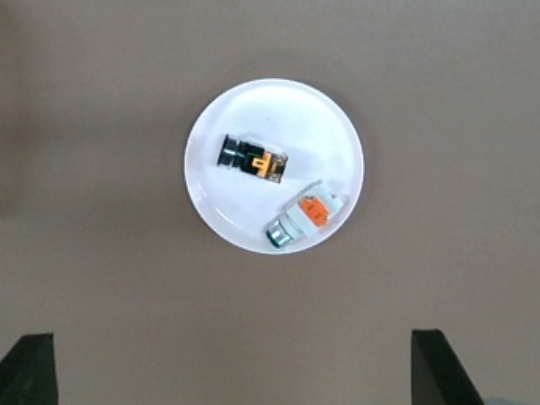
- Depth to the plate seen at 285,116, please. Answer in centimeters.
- Roughly 62.9 cm.
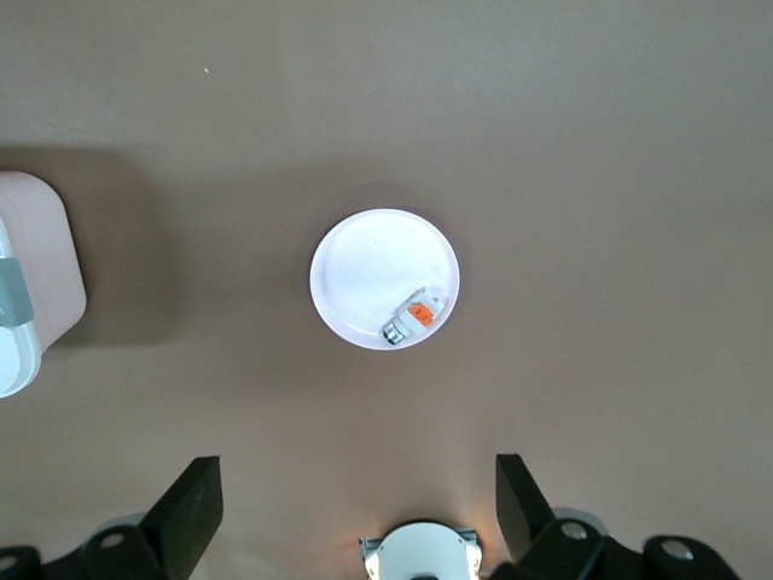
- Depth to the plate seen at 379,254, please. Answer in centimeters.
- Roughly 58.1 cm.
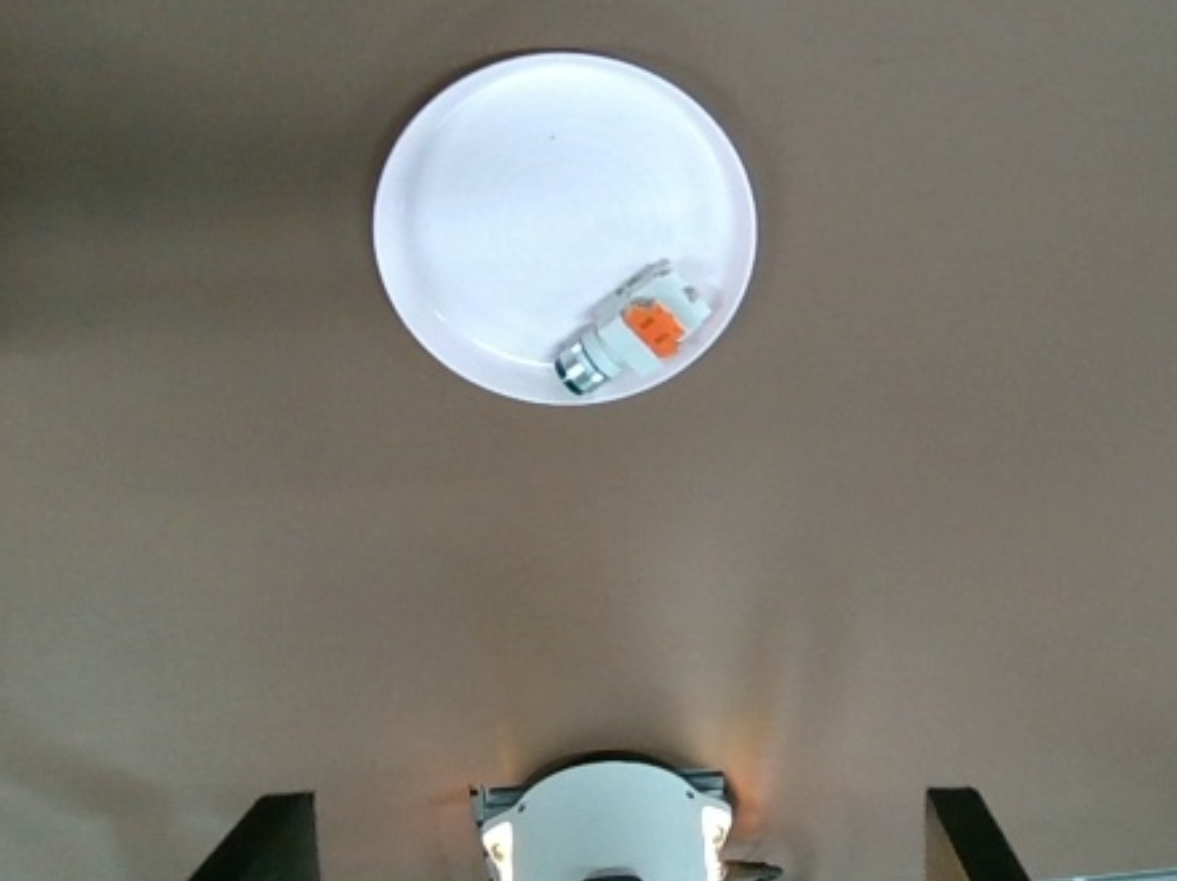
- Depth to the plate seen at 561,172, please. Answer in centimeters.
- Roughly 49.8 cm.
